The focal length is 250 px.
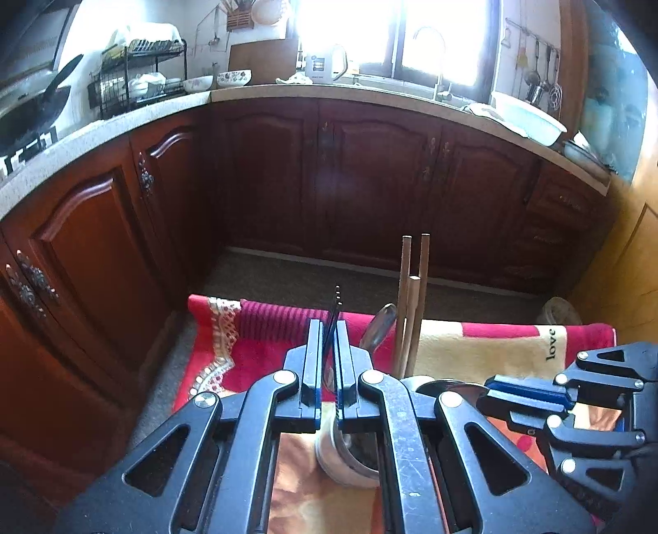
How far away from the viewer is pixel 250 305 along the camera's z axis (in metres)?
0.312

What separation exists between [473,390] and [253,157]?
0.941 m

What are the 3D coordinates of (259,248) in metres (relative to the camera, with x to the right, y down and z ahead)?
(-0.307, -0.097, 1.151)

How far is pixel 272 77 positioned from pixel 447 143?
3.089 ft

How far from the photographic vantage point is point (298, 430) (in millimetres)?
68

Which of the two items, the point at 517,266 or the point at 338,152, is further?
the point at 517,266

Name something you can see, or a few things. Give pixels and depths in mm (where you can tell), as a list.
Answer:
- pale countertop (313, 91): 656 mm
- dish rack (136, 74)
- fork (334, 316)

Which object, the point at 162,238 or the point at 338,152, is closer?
the point at 162,238

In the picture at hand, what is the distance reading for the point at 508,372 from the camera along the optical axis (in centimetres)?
27.7

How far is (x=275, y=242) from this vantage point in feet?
3.640

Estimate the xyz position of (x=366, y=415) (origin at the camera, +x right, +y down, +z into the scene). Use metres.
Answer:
(0.012, 0.044, 0.067)

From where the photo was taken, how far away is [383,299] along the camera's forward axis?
1.048 m

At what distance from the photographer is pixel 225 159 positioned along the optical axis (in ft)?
2.802

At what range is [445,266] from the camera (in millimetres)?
1051

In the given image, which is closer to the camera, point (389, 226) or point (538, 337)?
point (538, 337)

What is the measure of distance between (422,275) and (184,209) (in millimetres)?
853

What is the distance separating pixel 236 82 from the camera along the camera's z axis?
820 millimetres

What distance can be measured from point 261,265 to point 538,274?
1385mm
